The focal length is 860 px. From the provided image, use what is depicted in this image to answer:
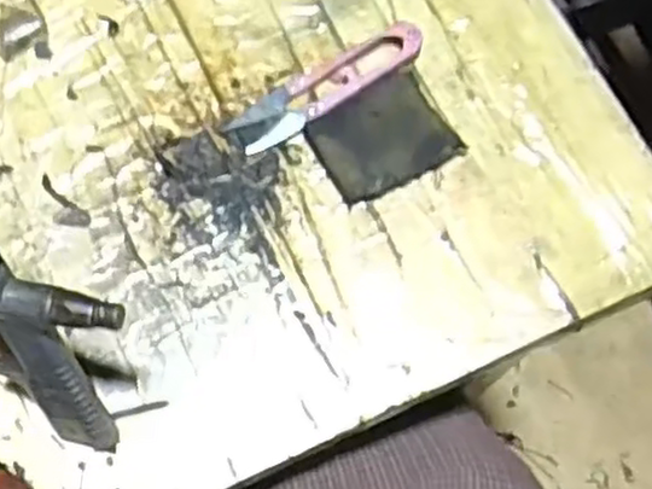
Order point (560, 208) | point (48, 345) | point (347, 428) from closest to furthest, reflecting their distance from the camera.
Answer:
point (48, 345)
point (347, 428)
point (560, 208)

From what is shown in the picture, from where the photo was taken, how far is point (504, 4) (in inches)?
17.36

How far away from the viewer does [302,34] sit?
1.415 ft

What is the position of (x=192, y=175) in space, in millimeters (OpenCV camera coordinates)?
(-63, -32, 403)

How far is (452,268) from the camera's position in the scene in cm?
39.6

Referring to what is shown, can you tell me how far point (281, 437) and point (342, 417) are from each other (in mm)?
28

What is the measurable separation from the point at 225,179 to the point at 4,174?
4.11 inches

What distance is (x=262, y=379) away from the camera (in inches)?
14.73

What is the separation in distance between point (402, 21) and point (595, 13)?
0.577m

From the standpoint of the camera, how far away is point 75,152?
0.404 metres

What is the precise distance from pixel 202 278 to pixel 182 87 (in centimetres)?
9.6

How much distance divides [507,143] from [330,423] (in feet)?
0.517

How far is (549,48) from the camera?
0.437 metres

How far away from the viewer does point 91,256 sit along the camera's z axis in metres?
0.387

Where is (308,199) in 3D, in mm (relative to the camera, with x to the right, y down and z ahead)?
(-8, -21, 403)

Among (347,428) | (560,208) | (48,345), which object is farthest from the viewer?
(560,208)

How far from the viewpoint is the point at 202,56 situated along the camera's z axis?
1.389 ft

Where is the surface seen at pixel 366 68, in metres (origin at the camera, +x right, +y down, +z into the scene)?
(0.019, -0.084, 0.423)

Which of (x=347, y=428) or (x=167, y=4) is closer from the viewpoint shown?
(x=347, y=428)

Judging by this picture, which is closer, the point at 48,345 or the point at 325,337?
the point at 48,345

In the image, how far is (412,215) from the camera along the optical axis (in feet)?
1.325

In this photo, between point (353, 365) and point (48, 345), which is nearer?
point (48, 345)

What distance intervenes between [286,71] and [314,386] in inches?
6.11
